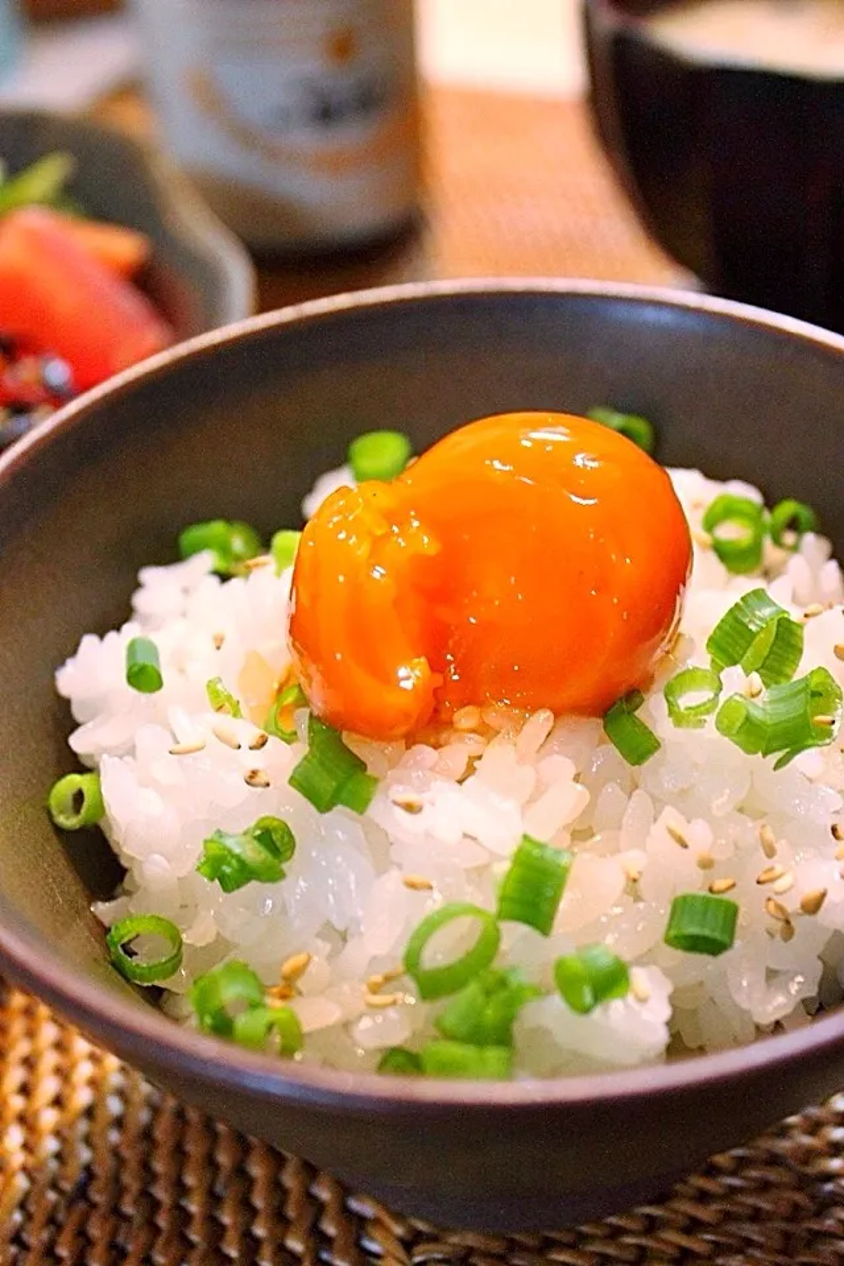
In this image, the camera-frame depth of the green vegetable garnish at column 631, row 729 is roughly 21.6 centimeters.
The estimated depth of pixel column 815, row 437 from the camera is 24.8 centimeters.
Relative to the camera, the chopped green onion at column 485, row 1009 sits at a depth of 19.8 centimeters.
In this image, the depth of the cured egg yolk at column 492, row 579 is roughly 21.7 centimeters.
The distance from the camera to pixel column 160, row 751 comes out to 22.4 centimeters.
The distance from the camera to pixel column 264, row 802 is 21.8 centimeters.
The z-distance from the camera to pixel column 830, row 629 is 23.0 centimeters.
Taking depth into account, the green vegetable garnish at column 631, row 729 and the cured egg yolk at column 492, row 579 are 2.1 centimeters apart.
